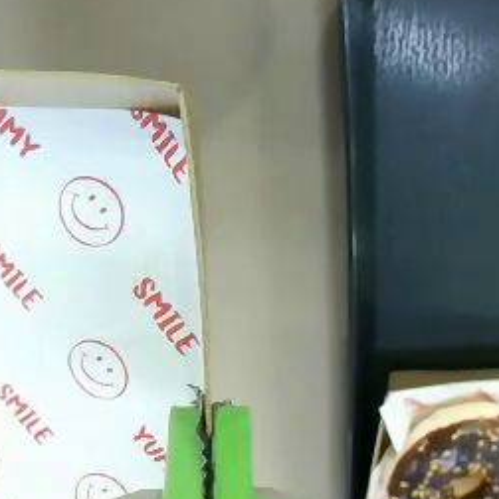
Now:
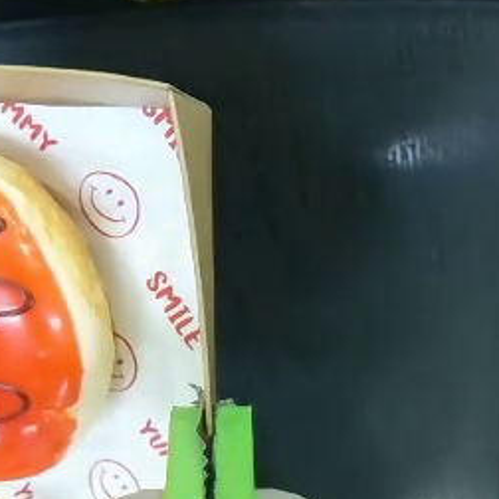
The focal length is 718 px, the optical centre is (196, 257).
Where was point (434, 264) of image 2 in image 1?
out of view
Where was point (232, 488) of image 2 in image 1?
on the gripper
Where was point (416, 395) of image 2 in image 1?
out of view
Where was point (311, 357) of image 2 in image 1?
out of view
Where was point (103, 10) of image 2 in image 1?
out of view
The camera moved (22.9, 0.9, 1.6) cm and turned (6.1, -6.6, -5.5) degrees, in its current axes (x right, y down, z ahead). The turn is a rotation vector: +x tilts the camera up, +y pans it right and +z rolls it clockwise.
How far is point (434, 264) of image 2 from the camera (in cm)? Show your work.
In image 1: out of view, so can't triangulate
Estimated depth ≈ 28.1 cm
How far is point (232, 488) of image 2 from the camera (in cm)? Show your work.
In image 1: it moves with the camera, so can't triangulate
Estimated depth ≈ 12.2 cm
